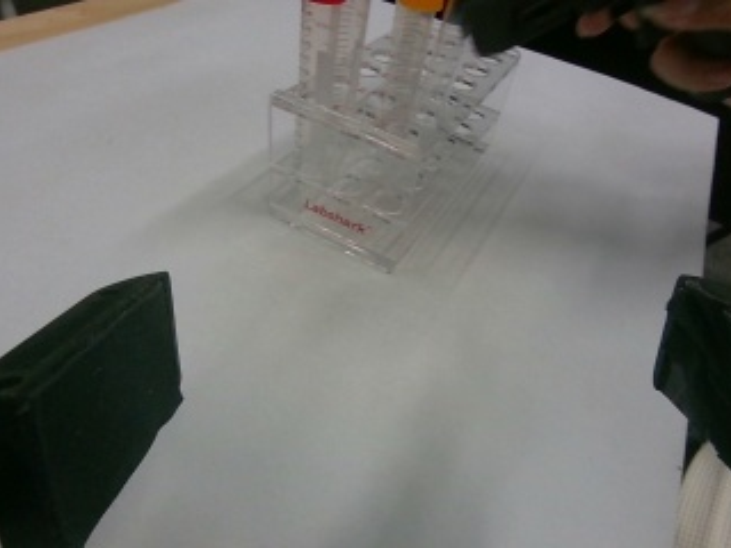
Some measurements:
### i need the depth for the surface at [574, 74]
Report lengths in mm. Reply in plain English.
The camera is separated from the surface at [574, 74] by 488 mm.

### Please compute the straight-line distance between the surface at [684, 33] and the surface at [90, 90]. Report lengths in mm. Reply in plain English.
A string stretched from the surface at [684, 33] to the surface at [90, 90] would measure 361 mm.

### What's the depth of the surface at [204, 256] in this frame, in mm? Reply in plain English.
In camera coordinates, the surface at [204, 256] has a depth of 255 mm.

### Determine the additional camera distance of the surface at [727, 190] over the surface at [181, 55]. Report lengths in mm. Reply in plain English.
The extra depth of the surface at [727, 190] over the surface at [181, 55] is 713 mm.

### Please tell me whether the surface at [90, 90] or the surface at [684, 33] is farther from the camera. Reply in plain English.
Depth comparison of the surface at [90, 90] and the surface at [684, 33]: the farther is the surface at [90, 90].

